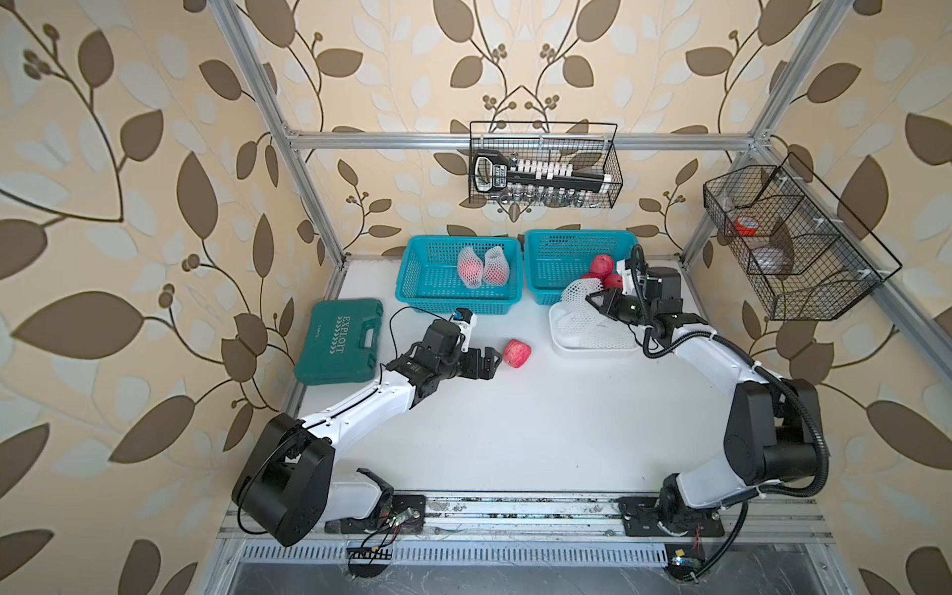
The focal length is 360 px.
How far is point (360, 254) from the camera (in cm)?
127.4
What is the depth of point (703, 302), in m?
1.176
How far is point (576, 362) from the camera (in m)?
0.985
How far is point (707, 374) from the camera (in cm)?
56.4
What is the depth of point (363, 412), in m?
0.509
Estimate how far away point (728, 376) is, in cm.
51.8
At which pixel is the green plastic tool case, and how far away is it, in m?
(341, 343), 0.965 m
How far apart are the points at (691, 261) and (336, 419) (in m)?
1.199
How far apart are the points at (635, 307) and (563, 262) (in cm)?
47.0
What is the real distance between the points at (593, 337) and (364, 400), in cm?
65.6
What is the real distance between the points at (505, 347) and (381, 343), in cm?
35.6
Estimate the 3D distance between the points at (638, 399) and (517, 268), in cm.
47.2
